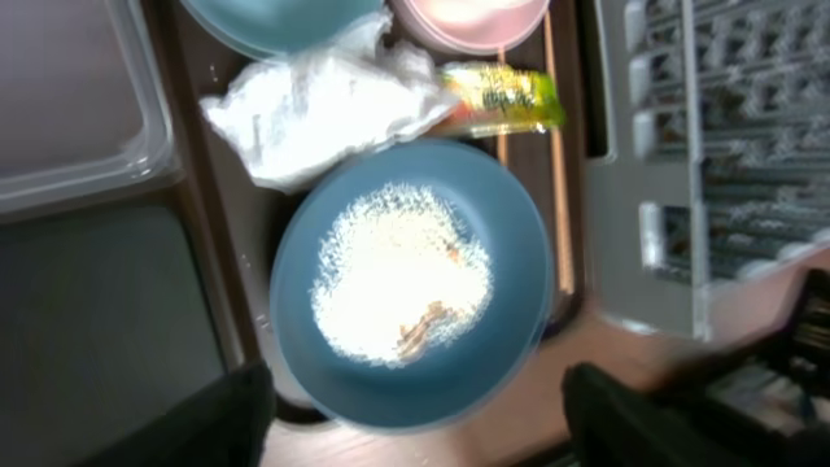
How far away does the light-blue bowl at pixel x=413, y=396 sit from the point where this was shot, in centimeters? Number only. 32.1
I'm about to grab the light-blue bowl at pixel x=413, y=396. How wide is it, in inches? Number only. 8.0
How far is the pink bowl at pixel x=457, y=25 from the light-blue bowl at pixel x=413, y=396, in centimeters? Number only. 26.6
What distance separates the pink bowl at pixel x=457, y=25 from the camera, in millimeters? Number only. 275
